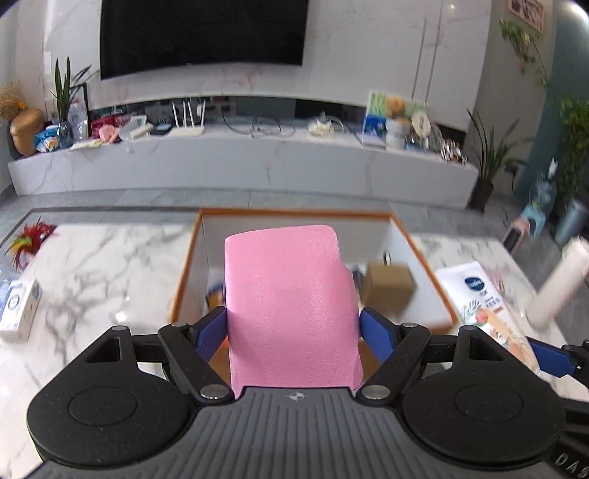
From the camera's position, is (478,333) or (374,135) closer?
(478,333)

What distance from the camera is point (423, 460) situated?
0.123 feet

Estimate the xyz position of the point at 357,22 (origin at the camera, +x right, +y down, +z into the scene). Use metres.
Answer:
(0.344, -1.250, 1.128)

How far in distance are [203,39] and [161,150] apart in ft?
2.16

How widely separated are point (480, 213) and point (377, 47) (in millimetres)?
1332

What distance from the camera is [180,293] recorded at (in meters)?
0.26

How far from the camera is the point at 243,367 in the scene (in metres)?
0.13

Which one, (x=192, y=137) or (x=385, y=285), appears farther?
(x=192, y=137)

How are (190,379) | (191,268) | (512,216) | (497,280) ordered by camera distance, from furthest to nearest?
(512,216) → (497,280) → (191,268) → (190,379)

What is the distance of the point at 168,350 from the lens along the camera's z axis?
77mm

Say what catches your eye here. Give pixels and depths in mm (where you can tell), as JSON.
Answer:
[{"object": "brown cardboard carton", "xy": [388, 286], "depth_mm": 345}, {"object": "marble table", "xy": [103, 265], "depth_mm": 422}, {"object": "white packet", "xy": [18, 310]}, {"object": "pink rectangular pack", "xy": [291, 310], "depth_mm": 142}, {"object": "feathered toy", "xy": [30, 240]}, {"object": "orange-rimmed white box", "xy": [295, 213], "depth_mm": 396}]

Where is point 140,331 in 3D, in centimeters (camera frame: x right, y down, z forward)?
(-22.4, 12.2, 33.7)

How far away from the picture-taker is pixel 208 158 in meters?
1.38

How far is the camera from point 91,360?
0.07m

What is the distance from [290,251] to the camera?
0.16 metres

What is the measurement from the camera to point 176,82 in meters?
1.30

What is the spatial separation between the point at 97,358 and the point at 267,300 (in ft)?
0.30

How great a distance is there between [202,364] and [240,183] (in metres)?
1.50
